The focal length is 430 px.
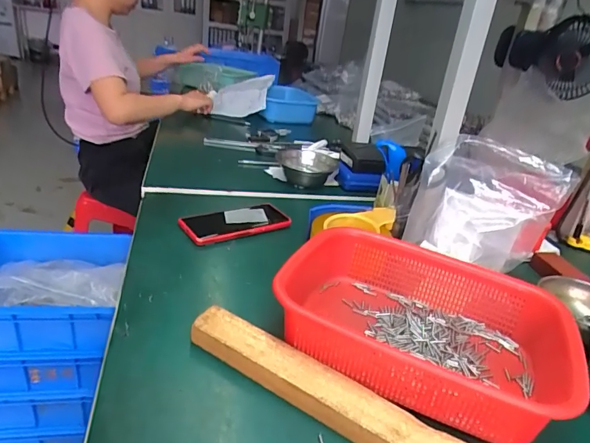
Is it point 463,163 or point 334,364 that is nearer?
point 334,364

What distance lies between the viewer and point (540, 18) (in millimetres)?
878

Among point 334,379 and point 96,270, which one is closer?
point 334,379

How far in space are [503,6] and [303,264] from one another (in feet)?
2.166

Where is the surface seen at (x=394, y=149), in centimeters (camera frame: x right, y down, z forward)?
(15.3, -11.1, 66.5)

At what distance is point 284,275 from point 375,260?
16.7 cm

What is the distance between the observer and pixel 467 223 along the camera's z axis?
60.1cm

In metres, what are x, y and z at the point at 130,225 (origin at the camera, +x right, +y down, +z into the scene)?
(-0.522, 0.014, 1.376)

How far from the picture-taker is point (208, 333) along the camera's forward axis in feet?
1.399

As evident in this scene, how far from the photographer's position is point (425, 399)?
14.97 inches

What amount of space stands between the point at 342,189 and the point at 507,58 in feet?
1.495

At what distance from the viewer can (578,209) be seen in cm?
74.9

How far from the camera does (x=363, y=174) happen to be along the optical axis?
0.845 meters

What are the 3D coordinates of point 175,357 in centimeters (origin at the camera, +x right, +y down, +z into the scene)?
(-11.8, 13.3, 42.6)

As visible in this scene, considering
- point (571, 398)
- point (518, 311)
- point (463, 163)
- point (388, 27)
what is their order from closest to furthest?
1. point (571, 398)
2. point (518, 311)
3. point (463, 163)
4. point (388, 27)

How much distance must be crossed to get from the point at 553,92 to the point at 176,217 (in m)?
0.743

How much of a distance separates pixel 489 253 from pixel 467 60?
0.268 meters

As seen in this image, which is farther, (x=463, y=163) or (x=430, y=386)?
(x=463, y=163)

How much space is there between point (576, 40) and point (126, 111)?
102.2 centimetres

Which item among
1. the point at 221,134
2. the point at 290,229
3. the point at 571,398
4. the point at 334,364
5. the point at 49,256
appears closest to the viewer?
the point at 571,398

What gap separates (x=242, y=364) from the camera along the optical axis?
1.339 ft

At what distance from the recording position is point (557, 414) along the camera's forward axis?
33.1 cm

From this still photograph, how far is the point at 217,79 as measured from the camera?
1656 millimetres
